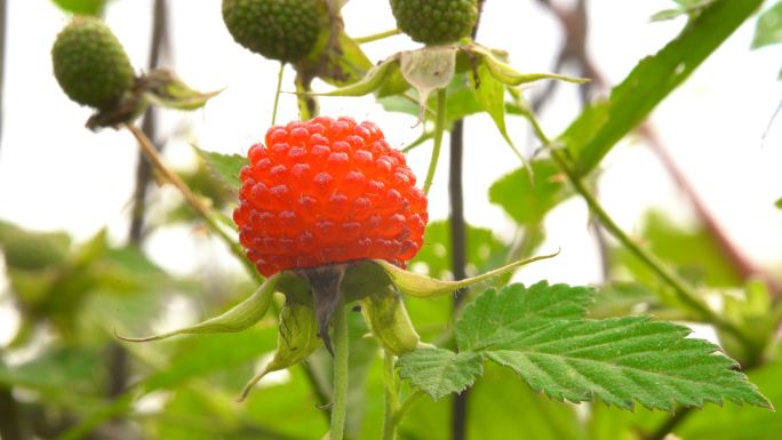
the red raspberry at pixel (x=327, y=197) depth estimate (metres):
0.168
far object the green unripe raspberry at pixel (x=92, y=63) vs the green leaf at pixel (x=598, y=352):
green unripe raspberry
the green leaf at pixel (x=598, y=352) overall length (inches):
1.2
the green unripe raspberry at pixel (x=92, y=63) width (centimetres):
0.9
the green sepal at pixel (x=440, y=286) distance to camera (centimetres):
16.4
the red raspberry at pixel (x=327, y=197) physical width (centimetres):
1.8
